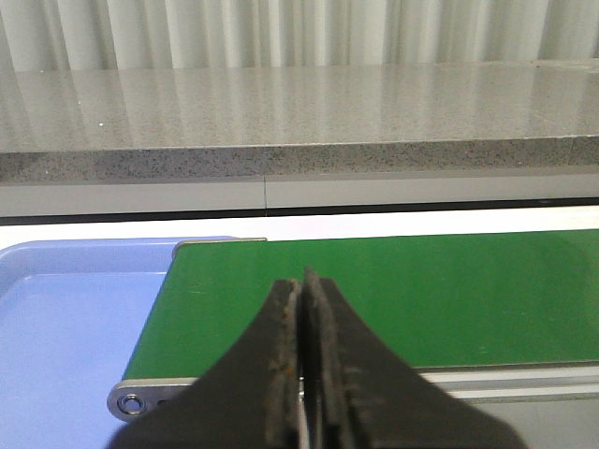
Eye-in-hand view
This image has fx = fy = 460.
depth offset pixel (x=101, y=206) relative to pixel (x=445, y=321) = 29.0 cm.
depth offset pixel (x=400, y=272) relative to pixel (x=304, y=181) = -23.4 cm.
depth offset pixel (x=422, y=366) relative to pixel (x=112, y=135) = -34.0 cm.
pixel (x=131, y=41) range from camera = 102.2 cm.
